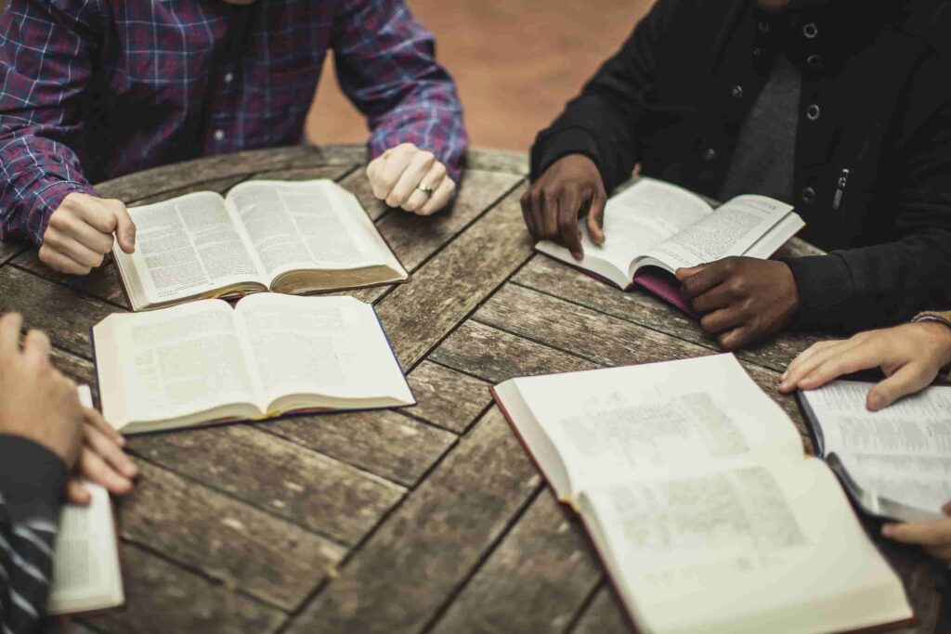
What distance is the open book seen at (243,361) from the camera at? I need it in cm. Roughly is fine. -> 129cm.
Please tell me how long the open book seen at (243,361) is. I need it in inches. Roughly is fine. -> 11in.
